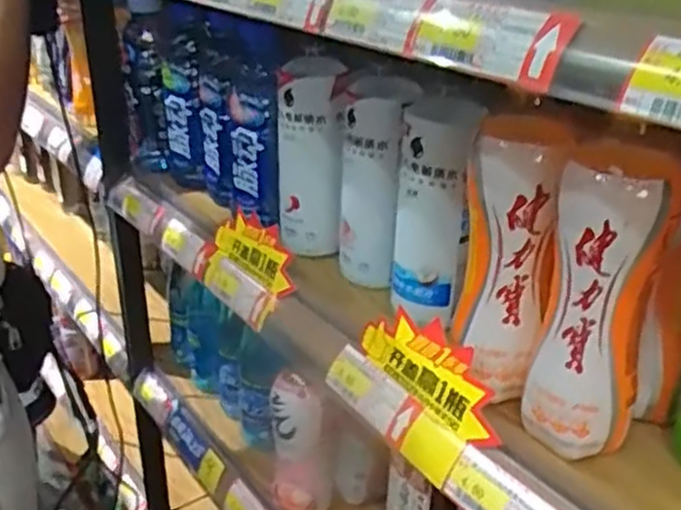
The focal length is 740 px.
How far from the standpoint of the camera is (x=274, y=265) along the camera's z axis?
67.0 cm

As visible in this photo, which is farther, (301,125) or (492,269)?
(301,125)

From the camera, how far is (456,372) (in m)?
0.504

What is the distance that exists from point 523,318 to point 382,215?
0.619ft

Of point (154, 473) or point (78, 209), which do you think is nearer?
point (154, 473)

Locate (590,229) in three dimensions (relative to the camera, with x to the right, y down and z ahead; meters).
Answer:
(0.136, -0.014, 0.402)

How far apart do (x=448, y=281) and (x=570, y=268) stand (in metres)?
0.172

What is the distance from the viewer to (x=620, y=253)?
40.2 centimetres

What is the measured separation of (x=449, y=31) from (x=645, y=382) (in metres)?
0.262

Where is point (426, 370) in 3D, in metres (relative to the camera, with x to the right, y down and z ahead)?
(0.060, 0.081, 0.523)

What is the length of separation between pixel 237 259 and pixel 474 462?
1.084 feet

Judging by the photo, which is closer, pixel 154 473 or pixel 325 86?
pixel 325 86

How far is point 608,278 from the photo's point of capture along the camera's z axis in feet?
1.351

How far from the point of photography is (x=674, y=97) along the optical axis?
11.76 inches

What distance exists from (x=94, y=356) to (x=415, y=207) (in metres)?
1.144

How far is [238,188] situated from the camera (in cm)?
76.9

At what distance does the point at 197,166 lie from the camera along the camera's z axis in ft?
2.781

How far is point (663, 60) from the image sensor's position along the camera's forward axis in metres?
0.304

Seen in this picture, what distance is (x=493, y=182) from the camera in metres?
0.452

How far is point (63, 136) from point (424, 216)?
724mm

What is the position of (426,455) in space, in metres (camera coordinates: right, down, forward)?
(0.059, 0.137, 0.506)

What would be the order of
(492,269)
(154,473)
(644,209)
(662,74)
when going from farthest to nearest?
(154,473) > (492,269) > (644,209) > (662,74)

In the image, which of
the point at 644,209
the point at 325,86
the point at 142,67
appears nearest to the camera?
the point at 644,209
